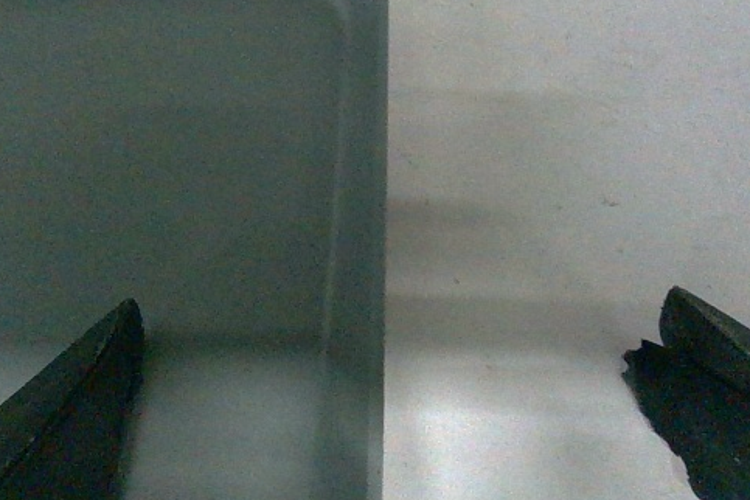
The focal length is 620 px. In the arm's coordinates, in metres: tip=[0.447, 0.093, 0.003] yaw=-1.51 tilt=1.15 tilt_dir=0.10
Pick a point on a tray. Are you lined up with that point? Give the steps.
Tray: pixel (103, 101)
Where the gripper would land if lowered straight down: (392, 314)
Offset right in the image ≈ -0.061 m
Offset up in the image ≈ 0.051 m
Image right, in the arm's axes = (cos(yaw), sin(yaw)) = (cos(-1.51), sin(-1.51)) = (0.061, -0.998)
Image up, in the arm's axes = (-sin(yaw), cos(yaw)) = (0.998, 0.061)
Move = offset right * image right + offset up * image up = -0.061 * (0.061, -0.998) + 0.051 * (0.998, 0.061) = (0.047, 0.064) m
New position = tip + move = (0.447, 0.093) + (0.047, 0.064) = (0.494, 0.157) m
Distance to move = sqrt(0.047^2 + 0.064^2) = 0.079 m
Lined up (within 0.02 m)? 0.079 >= 0.02, so no
